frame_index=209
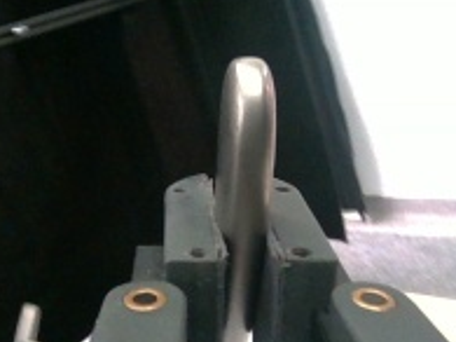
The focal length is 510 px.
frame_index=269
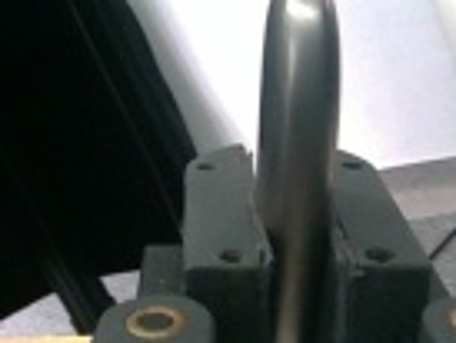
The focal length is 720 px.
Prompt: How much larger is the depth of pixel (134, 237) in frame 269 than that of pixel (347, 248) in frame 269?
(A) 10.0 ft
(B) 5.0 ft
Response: B

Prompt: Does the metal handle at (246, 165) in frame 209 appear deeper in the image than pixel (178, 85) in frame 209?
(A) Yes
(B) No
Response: B

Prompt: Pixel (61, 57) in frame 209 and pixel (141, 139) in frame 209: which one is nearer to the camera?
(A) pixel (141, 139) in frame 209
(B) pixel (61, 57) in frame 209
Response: B

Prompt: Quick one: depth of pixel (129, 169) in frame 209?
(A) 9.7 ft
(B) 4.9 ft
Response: B

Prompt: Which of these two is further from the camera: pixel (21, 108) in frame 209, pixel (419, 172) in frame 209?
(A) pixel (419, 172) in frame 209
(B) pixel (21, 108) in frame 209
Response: A

